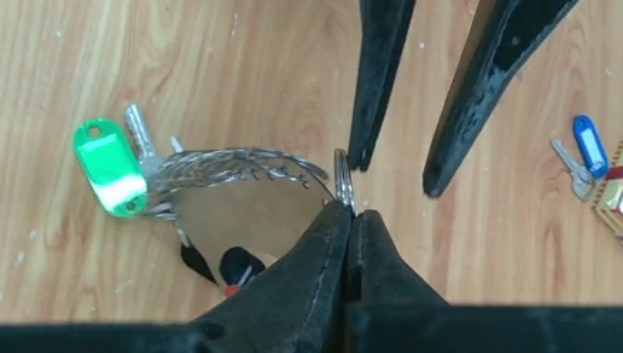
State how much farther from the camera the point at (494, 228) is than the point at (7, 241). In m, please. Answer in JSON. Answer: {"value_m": 0.110}
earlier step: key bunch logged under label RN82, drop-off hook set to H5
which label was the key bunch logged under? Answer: the key bunch was logged under label RN82.
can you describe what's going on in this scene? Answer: a dark gripper is holding a metal ring with a bunch of keys and a green tag hanging off to the left. over on the right there's a blue tag with keys, next to the edge of something tan and red.
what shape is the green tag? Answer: it's a rounded rectangle with a hole near each end.
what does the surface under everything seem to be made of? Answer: it looks like wood, or something with a wood-grain finish.
